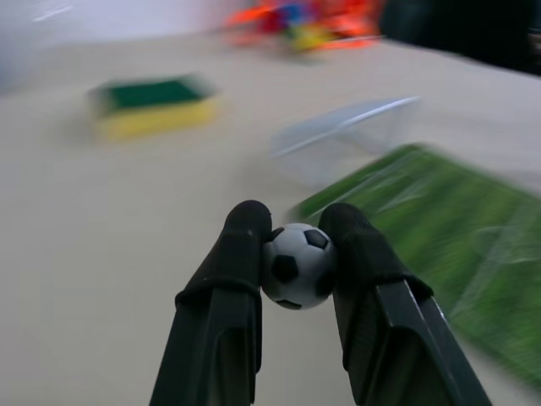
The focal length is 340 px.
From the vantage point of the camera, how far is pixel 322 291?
7.9cm

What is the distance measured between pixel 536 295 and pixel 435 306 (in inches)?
7.49

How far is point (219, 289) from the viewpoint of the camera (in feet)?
0.203

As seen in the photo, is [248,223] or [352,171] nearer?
[248,223]

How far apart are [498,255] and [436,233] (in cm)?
4.1

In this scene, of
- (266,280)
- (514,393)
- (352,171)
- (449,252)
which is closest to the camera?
(266,280)

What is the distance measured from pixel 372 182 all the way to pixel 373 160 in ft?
0.141

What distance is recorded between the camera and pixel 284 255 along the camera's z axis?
0.259 ft

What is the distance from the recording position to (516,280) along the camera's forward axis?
20.7 cm

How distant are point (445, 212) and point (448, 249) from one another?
4.6 cm

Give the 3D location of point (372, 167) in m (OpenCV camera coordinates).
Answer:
(0.095, -0.035, 0.312)

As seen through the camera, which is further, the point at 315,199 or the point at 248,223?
the point at 315,199

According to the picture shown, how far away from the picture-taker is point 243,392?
6.5cm

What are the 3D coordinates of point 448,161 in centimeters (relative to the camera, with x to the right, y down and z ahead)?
(18.0, -4.3, 33.5)

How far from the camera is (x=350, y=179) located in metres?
0.290

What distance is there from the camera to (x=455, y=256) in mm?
222

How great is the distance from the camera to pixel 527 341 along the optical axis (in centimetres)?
17.2

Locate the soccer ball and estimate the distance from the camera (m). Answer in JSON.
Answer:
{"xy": [297, 265], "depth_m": 0.078}
